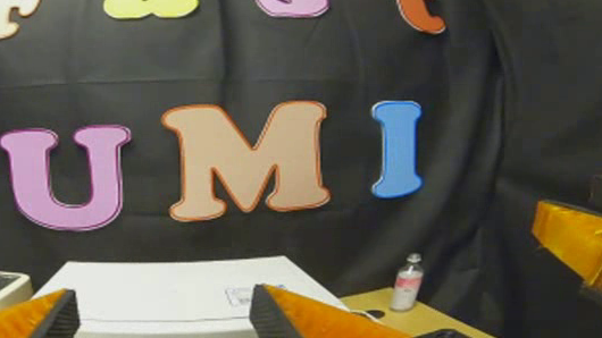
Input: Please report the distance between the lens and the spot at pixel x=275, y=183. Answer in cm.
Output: About 76.1 cm
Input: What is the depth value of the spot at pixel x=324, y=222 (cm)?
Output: About 80.5 cm
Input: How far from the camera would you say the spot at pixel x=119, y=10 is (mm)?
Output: About 634 mm
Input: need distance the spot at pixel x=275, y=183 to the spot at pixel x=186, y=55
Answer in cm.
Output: About 35.9 cm
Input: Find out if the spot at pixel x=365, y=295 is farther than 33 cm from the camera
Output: Yes
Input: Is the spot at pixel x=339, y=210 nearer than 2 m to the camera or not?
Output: Yes
